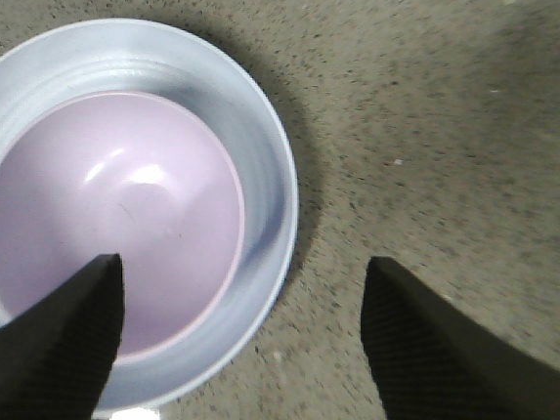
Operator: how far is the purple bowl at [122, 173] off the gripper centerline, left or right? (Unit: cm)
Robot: Just about 7.0 centimetres to the left.
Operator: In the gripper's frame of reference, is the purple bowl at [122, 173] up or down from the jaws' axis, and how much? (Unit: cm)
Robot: Move 3.0 centimetres down.
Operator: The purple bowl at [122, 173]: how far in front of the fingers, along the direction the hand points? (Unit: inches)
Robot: Approximately 6.3 inches.
